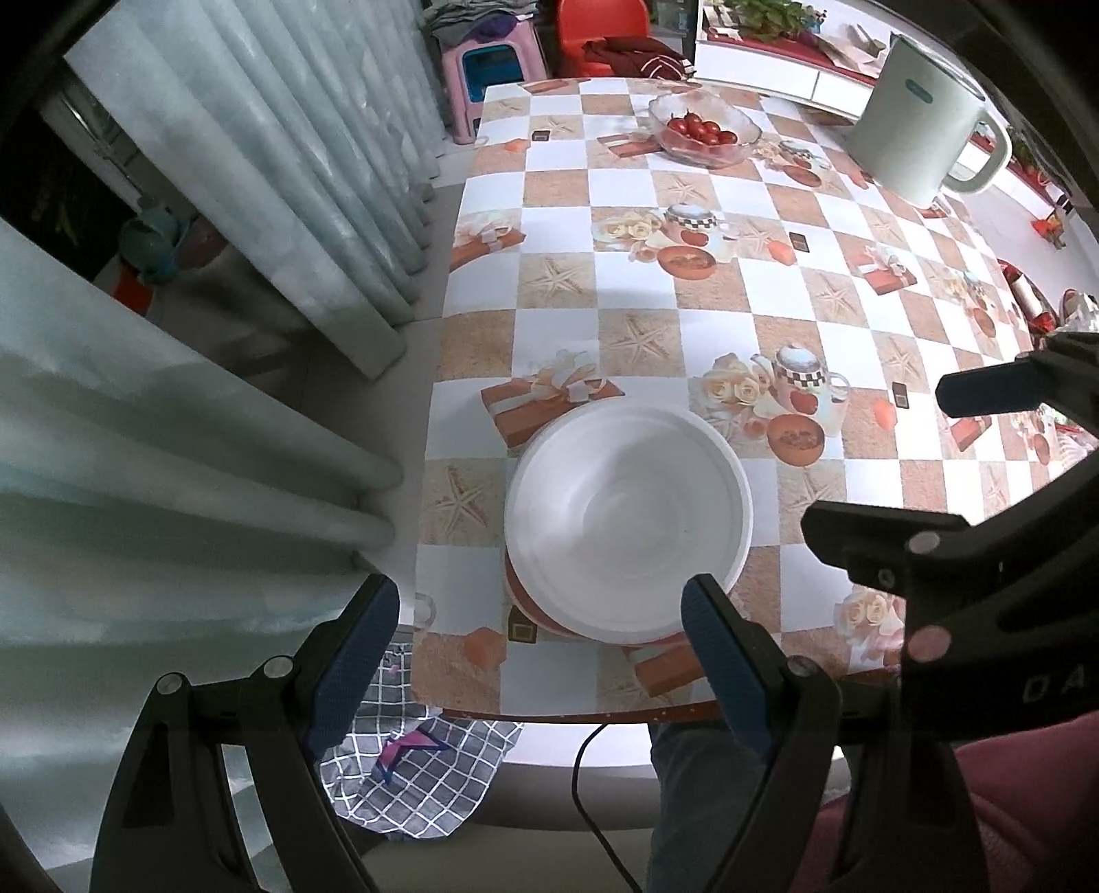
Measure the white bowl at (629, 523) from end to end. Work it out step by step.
Real size: about 13.1 cm
Edge pixels: (609, 644), (645, 403)
Size in the image = sqrt((645 - 609)^2 + (644 - 403)^2) = 244 px
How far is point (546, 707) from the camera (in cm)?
25.4
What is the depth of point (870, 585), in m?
0.070
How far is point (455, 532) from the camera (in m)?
0.289
